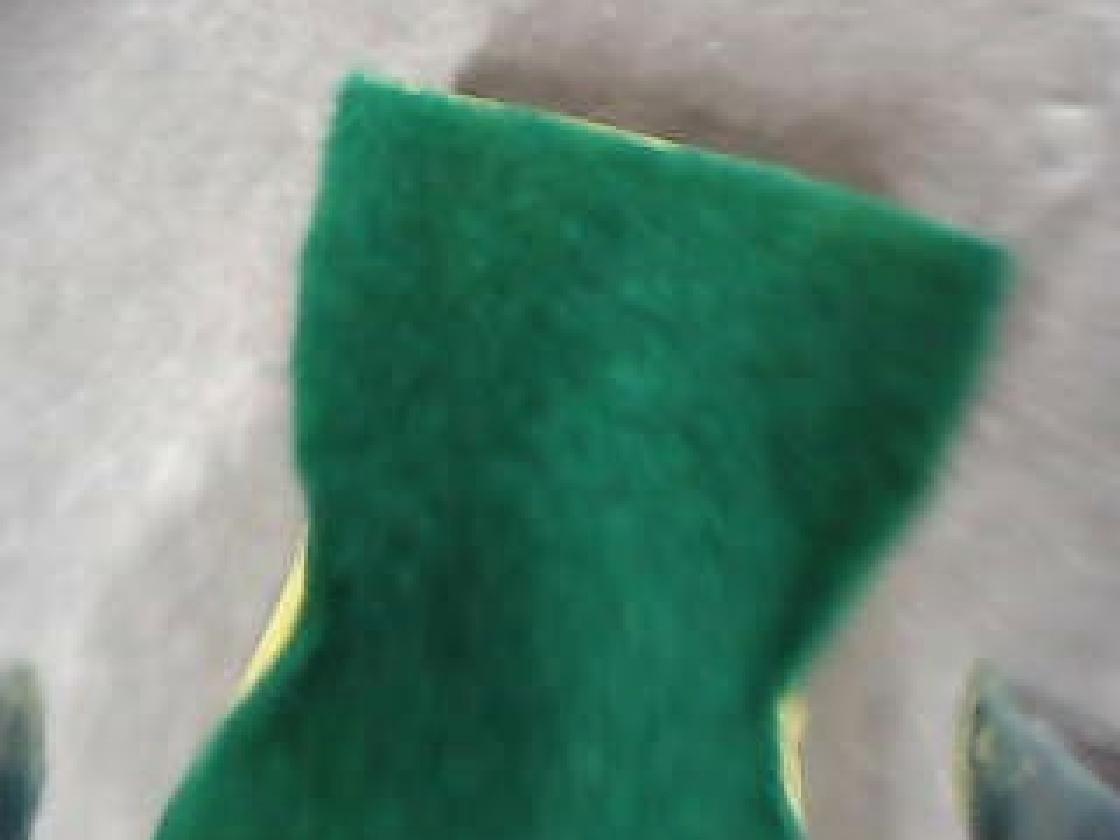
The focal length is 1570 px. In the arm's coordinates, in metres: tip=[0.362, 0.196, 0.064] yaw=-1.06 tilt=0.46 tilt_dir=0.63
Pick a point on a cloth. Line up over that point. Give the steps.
Cloth: pixel (568, 652)
Where the gripper would land: (511, 687)
Gap right in the image ~ 0.006 m
Gap up in the image ~ 0.002 m
Image right, in the arm's axes = (cos(yaw), sin(yaw)) = (cos(-1.06), sin(-1.06)) = (0.489, -0.872)
Image up, in the arm's axes = (-sin(yaw), cos(yaw)) = (0.872, 0.489)
Move = gap right * image right + gap up * image up = 0.006 * (0.489, -0.872) + 0.002 * (0.872, 0.489) = (0.005, -0.004) m
Target = tip + move = (0.362, 0.196) + (0.005, -0.004) = (0.367, 0.192) m
Length of the move = sqrt(0.005**2 + (-0.004)**2) = 0.006 m
Lined up before the move (within 0.02 m)? 0.006 < 0.02, so yes
